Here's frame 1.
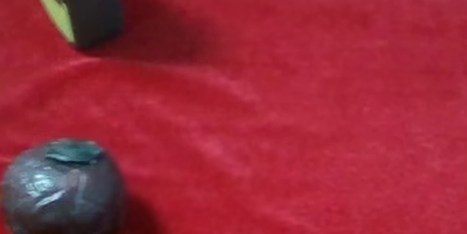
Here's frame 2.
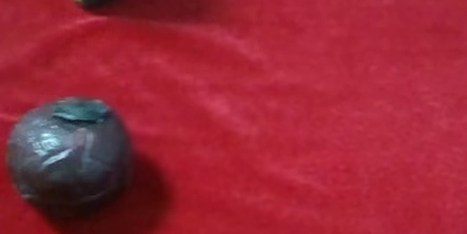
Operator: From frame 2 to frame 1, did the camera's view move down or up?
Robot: up
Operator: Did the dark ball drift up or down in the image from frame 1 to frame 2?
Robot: up
